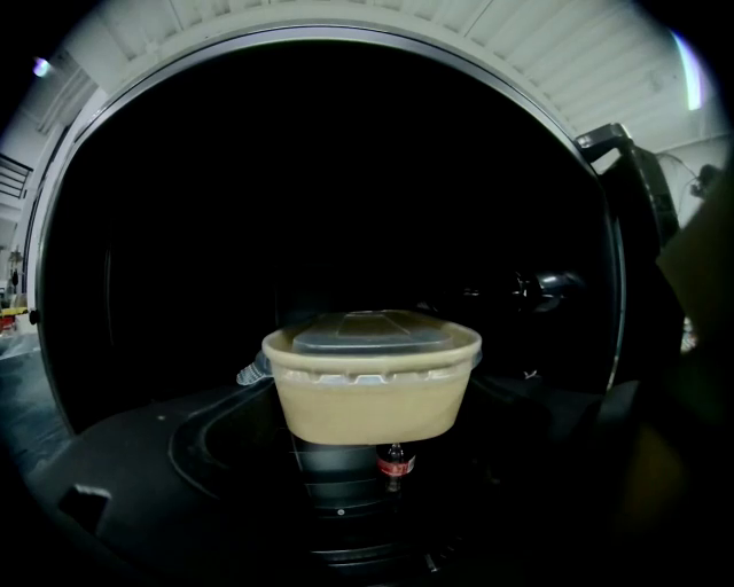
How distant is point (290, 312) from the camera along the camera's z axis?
30.8 centimetres

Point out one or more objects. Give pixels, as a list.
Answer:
- beige container (374, 385)
- small cola bottle (395, 461)
